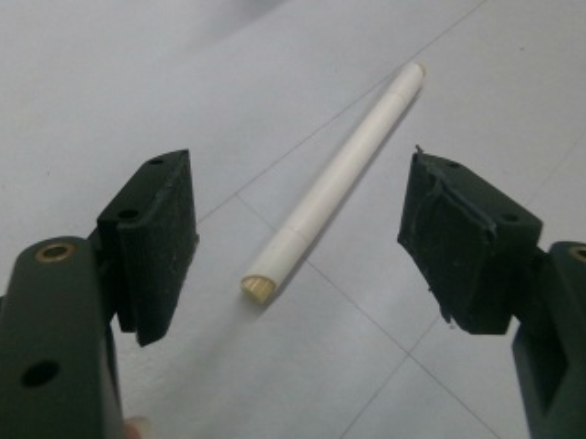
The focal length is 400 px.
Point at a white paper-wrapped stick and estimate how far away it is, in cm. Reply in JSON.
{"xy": [279, 256], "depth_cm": 14.6}
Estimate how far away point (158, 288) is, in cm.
8.0
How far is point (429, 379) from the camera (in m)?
0.138
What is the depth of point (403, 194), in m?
0.174
